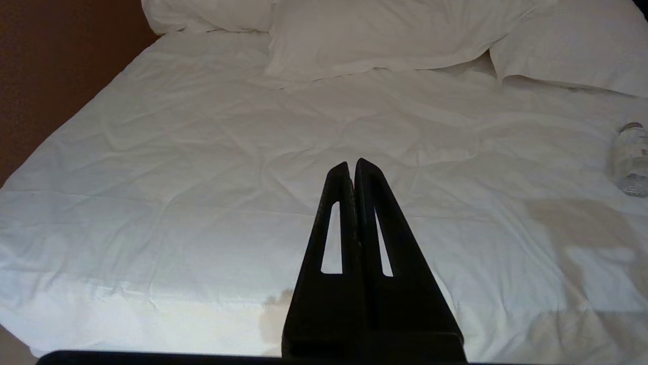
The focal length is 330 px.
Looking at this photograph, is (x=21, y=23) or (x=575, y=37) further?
(x=21, y=23)

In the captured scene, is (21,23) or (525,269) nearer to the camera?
(525,269)

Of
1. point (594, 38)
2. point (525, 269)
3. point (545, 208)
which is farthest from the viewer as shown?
point (594, 38)

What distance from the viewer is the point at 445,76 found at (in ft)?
2.95

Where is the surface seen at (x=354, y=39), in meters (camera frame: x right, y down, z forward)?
(0.081, -0.382, 0.899)

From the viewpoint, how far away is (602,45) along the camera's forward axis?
793mm

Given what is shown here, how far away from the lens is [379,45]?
2.962ft

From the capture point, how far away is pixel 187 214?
56.6 centimetres

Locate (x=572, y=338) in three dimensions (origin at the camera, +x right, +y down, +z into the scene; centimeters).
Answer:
(34.1, 21.4, 45.2)

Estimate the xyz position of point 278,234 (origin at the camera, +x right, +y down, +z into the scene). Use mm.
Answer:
(-72, 82, 531)

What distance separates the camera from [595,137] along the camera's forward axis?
690 mm

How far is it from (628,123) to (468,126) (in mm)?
348

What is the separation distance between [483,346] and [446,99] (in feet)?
1.87

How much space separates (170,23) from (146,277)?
98.1cm

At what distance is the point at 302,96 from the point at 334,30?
0.690 ft

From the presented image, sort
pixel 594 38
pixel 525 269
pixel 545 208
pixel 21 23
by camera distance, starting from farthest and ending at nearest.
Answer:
pixel 21 23 → pixel 594 38 → pixel 545 208 → pixel 525 269

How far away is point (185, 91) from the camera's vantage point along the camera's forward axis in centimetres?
86.1

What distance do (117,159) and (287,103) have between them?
1.276ft

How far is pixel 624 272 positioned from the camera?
474 millimetres

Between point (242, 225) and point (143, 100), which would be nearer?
point (242, 225)

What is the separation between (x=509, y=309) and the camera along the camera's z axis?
1.512 feet

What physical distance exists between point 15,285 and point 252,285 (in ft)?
1.30

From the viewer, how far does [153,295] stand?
1.593 ft
